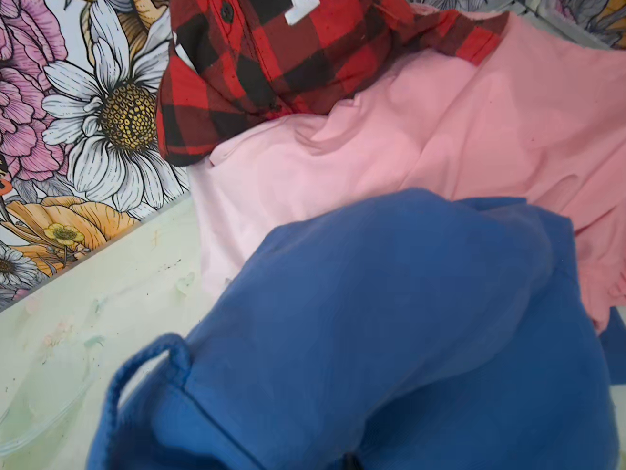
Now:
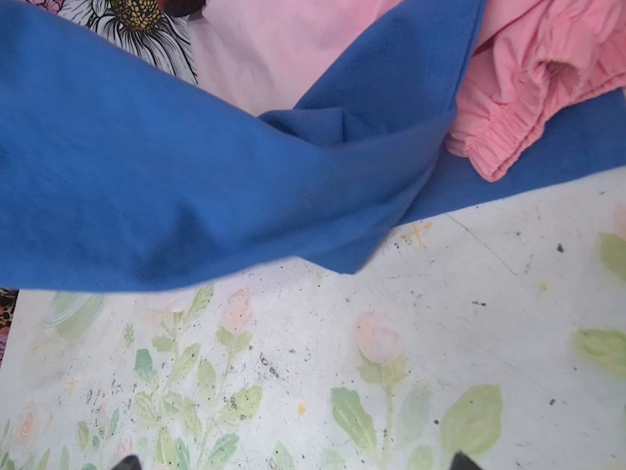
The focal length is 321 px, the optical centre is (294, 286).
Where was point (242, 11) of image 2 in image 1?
[253, 184]
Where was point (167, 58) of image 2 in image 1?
[154, 171]
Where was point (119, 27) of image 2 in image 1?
[109, 145]
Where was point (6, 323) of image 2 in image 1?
out of view
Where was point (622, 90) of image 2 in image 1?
[616, 307]
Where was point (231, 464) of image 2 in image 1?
out of view
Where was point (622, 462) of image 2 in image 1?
out of view
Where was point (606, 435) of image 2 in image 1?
out of view
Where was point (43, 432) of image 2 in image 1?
out of view
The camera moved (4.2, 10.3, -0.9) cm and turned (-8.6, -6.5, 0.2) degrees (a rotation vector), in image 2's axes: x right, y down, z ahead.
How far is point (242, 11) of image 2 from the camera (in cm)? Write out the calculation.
Match in image 1: (253, 184)
Lens distortion: small, but non-square pixels can throw off triangulation
Depth by eye: about 29.1 cm
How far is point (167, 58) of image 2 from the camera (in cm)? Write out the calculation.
Match in image 1: (154, 171)
Lens distortion: small, but non-square pixels can throw off triangulation
Depth by eye: about 56.1 cm
